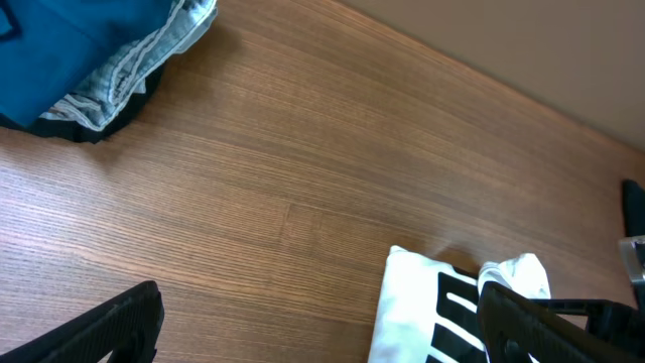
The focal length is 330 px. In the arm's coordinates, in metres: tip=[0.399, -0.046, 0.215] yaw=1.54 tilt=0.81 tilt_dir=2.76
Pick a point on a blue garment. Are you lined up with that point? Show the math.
Blue garment: pixel (73, 31)
Spot straight below the gripper: (235, 285)
Offset right in the picture ≈ -0.127 m
Offset up in the picture ≈ 0.155 m
Picture right, in the arm's axes = (cos(yaw), sin(yaw)) = (cos(1.54), sin(1.54)) = (0.031, 1.000)
Picture up, in the arm's axes = (-sin(yaw), cos(yaw)) = (-1.000, 0.031)
Move = offset right × picture right + offset up × picture up = -0.127 × (0.031, 1.000) + 0.155 × (-1.000, 0.031) = (-0.159, -0.122) m
Target = tip + move = (0.399, -0.046) + (-0.159, -0.122) = (0.240, -0.168) m
Distance to move = √((-0.159)² + (-0.122)²) = 0.200 m
Lined up (within 0.02 m)? 0.200 ≥ 0.02, so no
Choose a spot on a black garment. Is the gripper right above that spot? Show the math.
Black garment: pixel (66, 130)
Spot straight below the gripper: (235, 285)
Offset right in the picture ≈ -0.147 m
Offset up in the picture ≈ 0.118 m
Picture right, in the arm's axes = (cos(yaw), sin(yaw)) = (cos(1.54), sin(1.54)) = (0.031, 1.000)
Picture up, in the arm's axes = (-sin(yaw), cos(yaw)) = (-1.000, 0.031)
Move = offset right × picture right + offset up × picture up = -0.147 × (0.031, 1.000) + 0.118 × (-1.000, 0.031) = (-0.123, -0.143) m
Target = tip + move = (0.399, -0.046) + (-0.123, -0.143) = (0.276, -0.189) m
Distance to move = √((-0.123)² + (-0.143)²) = 0.189 m
Lined up (within 0.02 m)? 0.189 ≥ 0.02, so no
